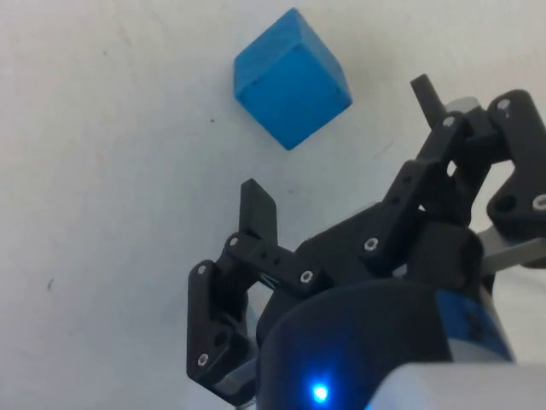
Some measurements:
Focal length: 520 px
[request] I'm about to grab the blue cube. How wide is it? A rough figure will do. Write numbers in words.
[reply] Six centimetres
